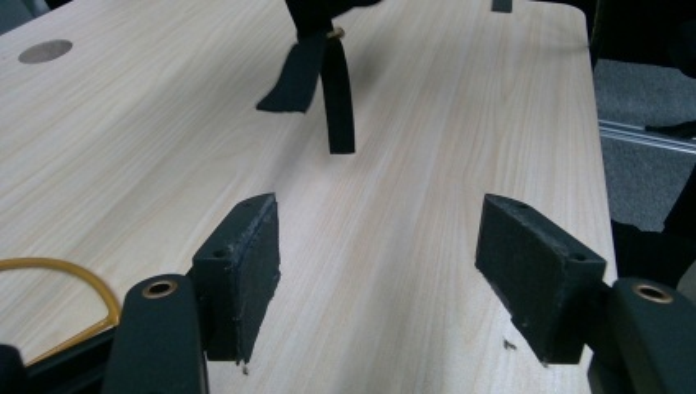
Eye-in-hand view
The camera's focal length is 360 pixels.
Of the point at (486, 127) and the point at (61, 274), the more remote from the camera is the point at (486, 127).
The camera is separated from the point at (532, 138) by 253 millimetres.
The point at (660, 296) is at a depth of 65 millimetres.
